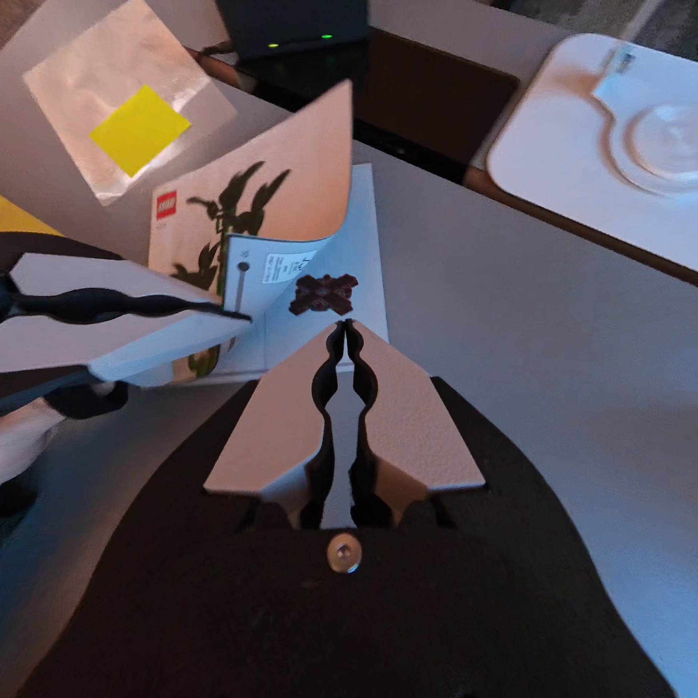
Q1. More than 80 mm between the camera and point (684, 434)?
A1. Yep

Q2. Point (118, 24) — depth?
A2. The depth is 318 mm.

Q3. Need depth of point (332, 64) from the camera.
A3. It's about 276 mm away.

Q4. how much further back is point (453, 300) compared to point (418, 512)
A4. Just about 162 mm.

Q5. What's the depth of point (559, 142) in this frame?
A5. I'd estimate 233 mm.

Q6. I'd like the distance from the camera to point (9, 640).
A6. Around 206 mm.

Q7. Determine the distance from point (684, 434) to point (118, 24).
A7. That's roughly 631 mm.

